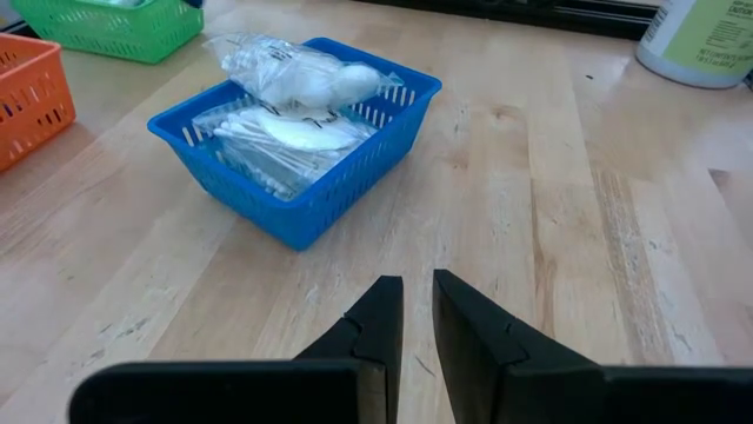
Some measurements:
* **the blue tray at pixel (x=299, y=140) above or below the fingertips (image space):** above
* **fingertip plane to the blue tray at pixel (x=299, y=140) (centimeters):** 12
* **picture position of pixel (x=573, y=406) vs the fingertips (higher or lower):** lower
